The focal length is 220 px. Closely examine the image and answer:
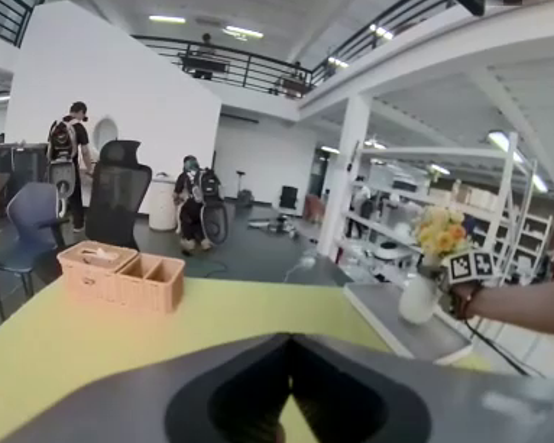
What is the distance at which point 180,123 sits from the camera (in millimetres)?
2988

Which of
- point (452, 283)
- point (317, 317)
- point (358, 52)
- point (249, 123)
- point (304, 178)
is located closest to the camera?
point (452, 283)

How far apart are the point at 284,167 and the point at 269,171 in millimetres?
433

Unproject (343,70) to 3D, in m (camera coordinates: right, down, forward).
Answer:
(0.974, -2.264, 2.808)

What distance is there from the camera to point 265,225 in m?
4.114

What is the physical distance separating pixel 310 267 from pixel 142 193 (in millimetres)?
2122

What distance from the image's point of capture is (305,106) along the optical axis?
445.8 centimetres

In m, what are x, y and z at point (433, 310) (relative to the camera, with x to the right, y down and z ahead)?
(0.442, 0.252, 0.509)

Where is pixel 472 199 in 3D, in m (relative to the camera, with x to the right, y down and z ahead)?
(1.411, -0.172, 1.254)

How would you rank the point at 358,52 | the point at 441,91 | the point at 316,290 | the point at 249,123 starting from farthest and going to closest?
the point at 249,123
the point at 358,52
the point at 441,91
the point at 316,290

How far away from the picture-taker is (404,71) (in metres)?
1.794

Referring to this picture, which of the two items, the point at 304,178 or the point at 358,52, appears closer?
the point at 358,52

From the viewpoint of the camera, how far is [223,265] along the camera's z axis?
2.394 metres

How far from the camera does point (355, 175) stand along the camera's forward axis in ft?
9.361

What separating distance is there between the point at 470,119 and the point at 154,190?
4.982m

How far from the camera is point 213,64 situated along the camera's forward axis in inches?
168.02

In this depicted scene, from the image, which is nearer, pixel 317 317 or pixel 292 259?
pixel 317 317

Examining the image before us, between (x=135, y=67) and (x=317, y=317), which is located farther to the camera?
(x=135, y=67)

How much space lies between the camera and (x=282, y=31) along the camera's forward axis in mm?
5792

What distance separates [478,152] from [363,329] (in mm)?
1587

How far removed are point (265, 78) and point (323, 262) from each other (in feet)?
15.677

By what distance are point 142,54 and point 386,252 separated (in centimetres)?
420.7

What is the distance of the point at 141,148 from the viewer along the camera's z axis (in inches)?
114.71
